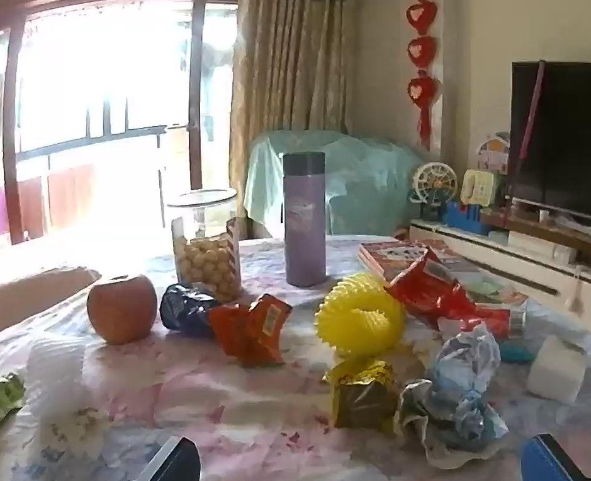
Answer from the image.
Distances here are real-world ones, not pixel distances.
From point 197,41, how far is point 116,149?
Approximately 1.2 m.
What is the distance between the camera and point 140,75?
Approximately 2.7 m.
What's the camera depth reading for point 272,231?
Approximately 2.1 m.
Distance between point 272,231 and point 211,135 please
Approximately 0.8 m.
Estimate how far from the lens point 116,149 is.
Approximately 2.9 m.
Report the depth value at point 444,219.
Approximately 1.9 m.
